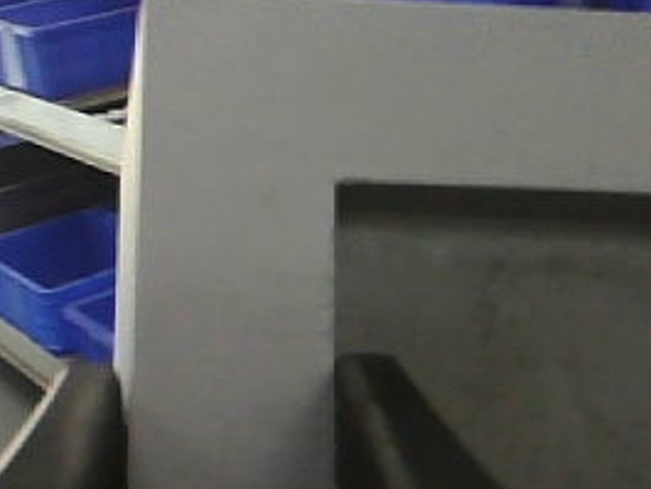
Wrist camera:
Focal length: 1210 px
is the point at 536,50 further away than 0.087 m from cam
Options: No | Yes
Yes
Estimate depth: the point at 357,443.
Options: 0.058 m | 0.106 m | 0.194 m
0.106 m
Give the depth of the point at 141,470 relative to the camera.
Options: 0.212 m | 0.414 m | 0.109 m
0.109 m
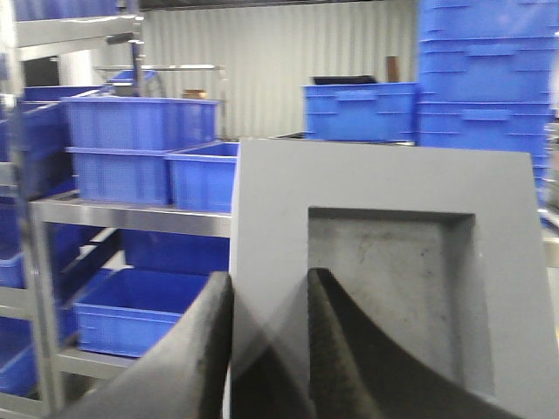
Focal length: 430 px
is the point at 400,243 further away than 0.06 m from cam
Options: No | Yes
Yes
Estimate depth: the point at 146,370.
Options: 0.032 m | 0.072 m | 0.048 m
0.072 m
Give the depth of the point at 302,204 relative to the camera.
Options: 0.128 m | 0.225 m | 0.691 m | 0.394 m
0.128 m
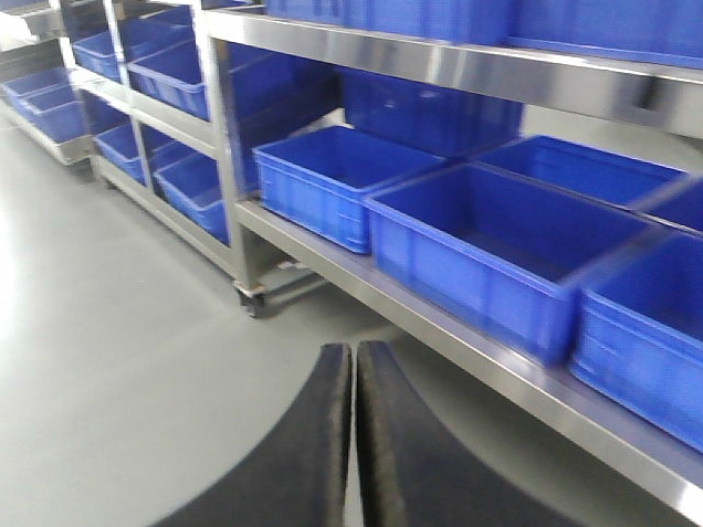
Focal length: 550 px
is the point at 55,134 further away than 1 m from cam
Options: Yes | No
Yes
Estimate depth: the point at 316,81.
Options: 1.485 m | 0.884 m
1.485 m
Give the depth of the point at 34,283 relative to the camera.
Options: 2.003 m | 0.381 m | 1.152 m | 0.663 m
2.003 m
